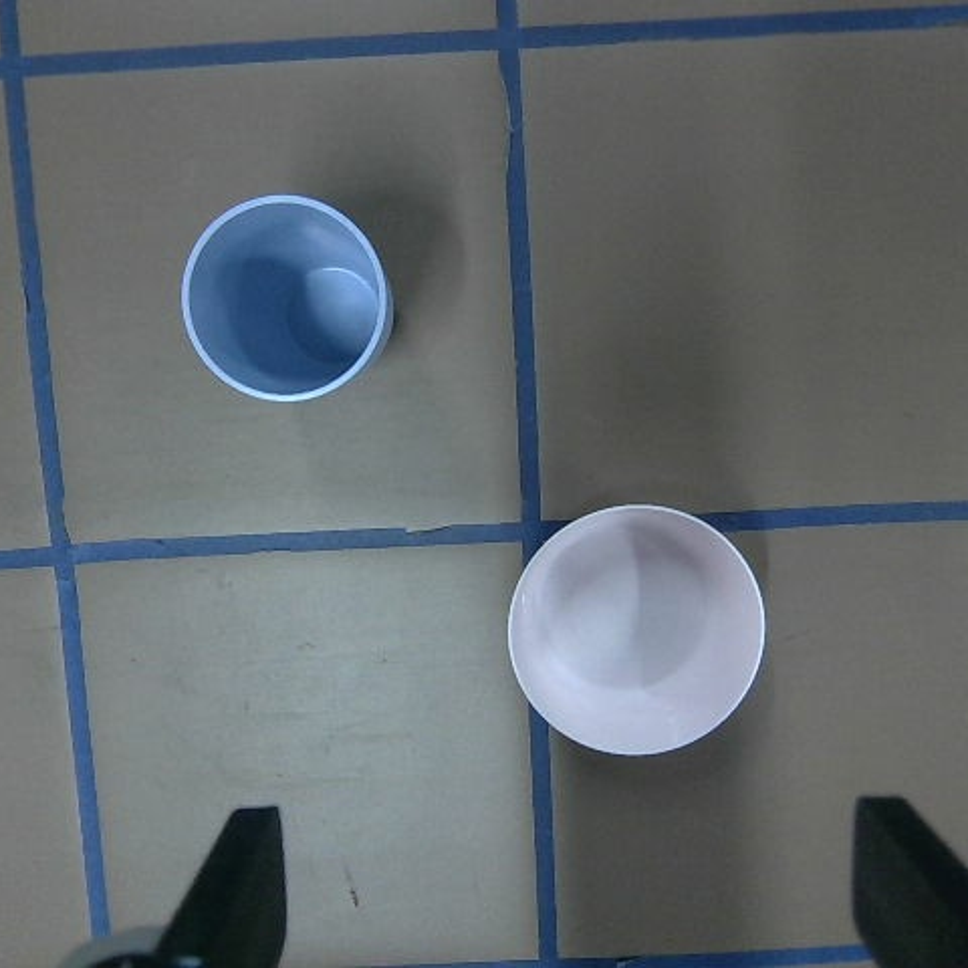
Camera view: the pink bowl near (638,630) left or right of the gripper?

Pretty sure it's right.

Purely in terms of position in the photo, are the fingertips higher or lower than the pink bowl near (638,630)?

In the photo, the fingertips appear lower than the pink bowl near (638,630).

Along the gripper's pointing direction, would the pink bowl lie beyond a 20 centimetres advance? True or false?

True.

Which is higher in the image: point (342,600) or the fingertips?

In the image, point (342,600) appears higher than the fingertips.

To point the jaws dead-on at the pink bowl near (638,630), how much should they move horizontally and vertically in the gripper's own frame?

Move the gripper 6.1 centimetres to the right and 5.1 centimetres down.

